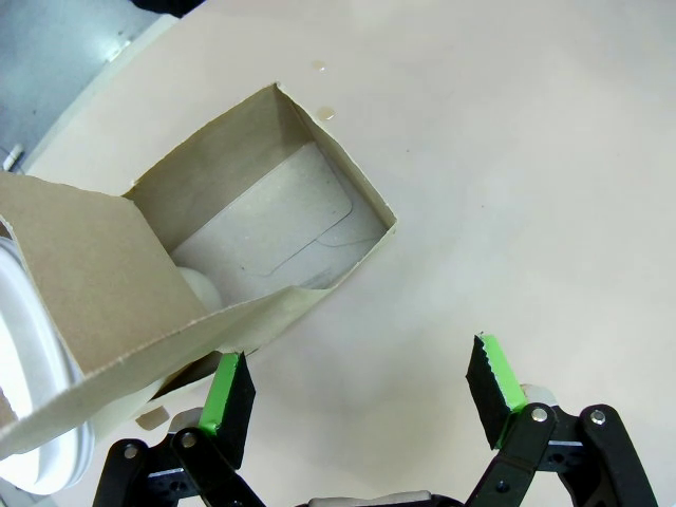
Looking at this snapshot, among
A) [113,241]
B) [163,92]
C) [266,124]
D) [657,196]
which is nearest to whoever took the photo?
[113,241]

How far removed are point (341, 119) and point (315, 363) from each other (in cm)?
16.2

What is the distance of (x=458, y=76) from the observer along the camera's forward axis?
0.784 feet

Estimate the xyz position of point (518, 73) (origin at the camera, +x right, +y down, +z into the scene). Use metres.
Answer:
(0.130, -0.134, 0.234)

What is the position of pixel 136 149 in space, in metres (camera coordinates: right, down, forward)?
(-0.159, -0.087, 0.268)

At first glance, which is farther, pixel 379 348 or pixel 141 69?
pixel 141 69

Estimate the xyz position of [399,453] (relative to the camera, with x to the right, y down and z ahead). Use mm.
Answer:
(41, 128, 229)

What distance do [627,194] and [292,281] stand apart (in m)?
0.248

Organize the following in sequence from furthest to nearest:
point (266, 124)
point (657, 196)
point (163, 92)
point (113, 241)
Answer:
point (163, 92)
point (657, 196)
point (266, 124)
point (113, 241)

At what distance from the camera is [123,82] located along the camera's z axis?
0.275 meters

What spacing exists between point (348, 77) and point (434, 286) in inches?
6.09

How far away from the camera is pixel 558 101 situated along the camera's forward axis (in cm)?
22.9

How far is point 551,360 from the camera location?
0.723 feet

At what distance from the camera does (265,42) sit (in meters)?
0.259

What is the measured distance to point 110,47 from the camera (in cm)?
134.6

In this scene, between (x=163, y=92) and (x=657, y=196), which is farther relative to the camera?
(x=163, y=92)

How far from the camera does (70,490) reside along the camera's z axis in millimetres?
260

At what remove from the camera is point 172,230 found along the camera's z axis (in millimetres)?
230

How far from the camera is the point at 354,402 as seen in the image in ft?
0.770

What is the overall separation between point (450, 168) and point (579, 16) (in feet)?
0.638

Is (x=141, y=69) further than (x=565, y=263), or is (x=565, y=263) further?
(x=141, y=69)

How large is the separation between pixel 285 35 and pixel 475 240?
205mm

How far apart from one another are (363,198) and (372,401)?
130 millimetres
